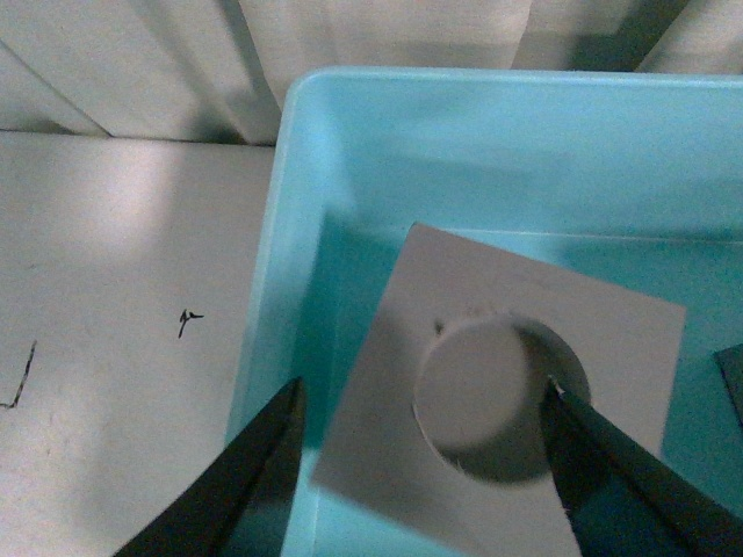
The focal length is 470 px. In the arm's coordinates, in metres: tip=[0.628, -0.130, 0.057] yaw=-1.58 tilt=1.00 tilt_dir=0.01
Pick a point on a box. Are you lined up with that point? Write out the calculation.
Box: pixel (605, 176)
Going straight down, the gripper lands at: (402, 416)
Offset right in the image ≈ 0.089 m
Offset up in the image ≈ 0.106 m
Image right, in the arm's axes = (cos(yaw), sin(yaw)) = (cos(-1.58), sin(-1.58)) = (-0.009, -1.000)
Image up, in the arm's axes = (-sin(yaw), cos(yaw)) = (1.000, -0.009)
Move = offset right × image right + offset up × image up = 0.089 × (-0.009, -1.000) + 0.106 × (1.000, -0.009) = (0.105, -0.090) m
New position = tip + move = (0.628, -0.130) + (0.105, -0.090) = (0.733, -0.220) m
Distance to move = √(0.105² + (-0.090)²) = 0.138 m
Lined up (within 0.02 m)? 0.138 ≥ 0.02, so no
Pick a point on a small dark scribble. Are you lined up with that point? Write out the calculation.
Small dark scribble: pixel (187, 316)
Going straight down, the gripper lands at: (402, 416)
Offset right in the image ≈ -0.109 m
Offset up in the image ≈ 0.067 m
Image right, in the arm's axes = (cos(yaw), sin(yaw)) = (cos(-1.58), sin(-1.58)) = (-0.009, -1.000)
Image up, in the arm's axes = (-sin(yaw), cos(yaw)) = (1.000, -0.009)
Move = offset right × image right + offset up × image up = -0.109 × (-0.009, -1.000) + 0.067 × (1.000, -0.009) = (0.068, 0.108) m
New position = tip + move = (0.628, -0.130) + (0.068, 0.108) = (0.696, -0.022) m
Distance to move = √(0.068² + 0.108²) = 0.128 m
Lined up (within 0.02 m)? 0.128 ≥ 0.02, so no
